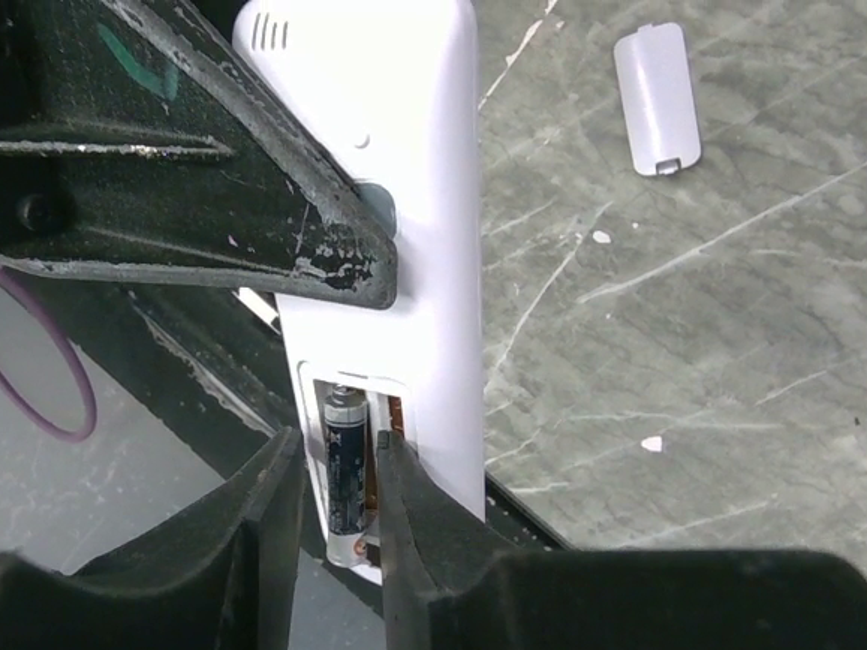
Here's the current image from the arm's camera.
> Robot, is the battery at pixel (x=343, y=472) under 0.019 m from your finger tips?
Yes
